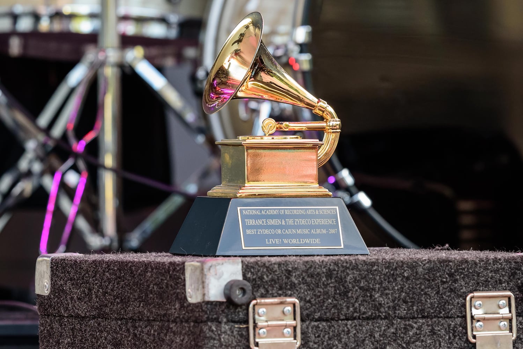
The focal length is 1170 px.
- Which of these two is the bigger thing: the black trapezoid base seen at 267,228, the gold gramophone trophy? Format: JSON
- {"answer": "gold gramophone trophy"}
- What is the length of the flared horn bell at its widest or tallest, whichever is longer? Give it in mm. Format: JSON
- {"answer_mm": 146}
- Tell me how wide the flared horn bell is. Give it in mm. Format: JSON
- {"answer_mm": 81}
